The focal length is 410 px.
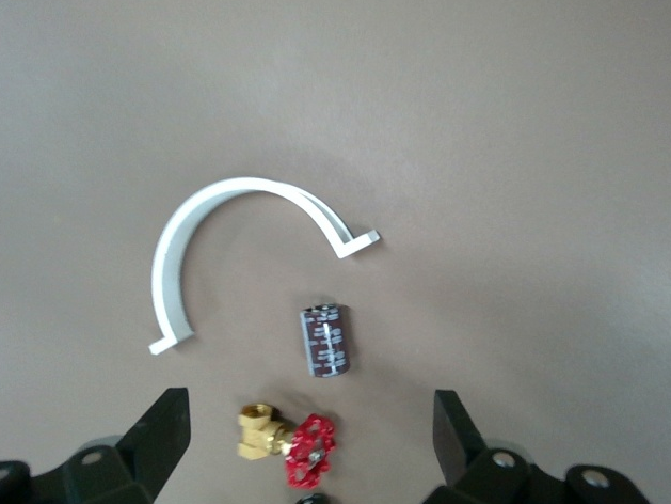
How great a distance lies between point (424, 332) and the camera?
29.3 centimetres

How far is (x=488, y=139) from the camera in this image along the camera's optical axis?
27.1cm

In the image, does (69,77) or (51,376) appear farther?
(51,376)

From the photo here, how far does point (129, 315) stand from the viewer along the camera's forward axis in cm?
35.7

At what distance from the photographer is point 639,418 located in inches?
10.33

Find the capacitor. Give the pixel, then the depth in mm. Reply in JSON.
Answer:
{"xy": [324, 339], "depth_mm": 284}

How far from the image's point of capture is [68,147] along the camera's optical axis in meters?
0.358

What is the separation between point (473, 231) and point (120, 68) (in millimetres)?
307

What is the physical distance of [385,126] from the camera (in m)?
0.287

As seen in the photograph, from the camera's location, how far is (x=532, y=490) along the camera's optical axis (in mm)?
98

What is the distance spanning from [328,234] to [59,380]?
0.999 ft

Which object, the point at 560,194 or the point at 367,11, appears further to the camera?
the point at 367,11

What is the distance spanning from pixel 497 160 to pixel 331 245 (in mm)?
127

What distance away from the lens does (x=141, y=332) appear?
356 millimetres

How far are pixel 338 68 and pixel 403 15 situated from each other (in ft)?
0.180

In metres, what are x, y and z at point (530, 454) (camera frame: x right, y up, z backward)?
(0.135, -0.140, -0.281)

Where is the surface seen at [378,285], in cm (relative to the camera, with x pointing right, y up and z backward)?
(3.1, -2.4, -29.9)

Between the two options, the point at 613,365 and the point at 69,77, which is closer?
the point at 613,365
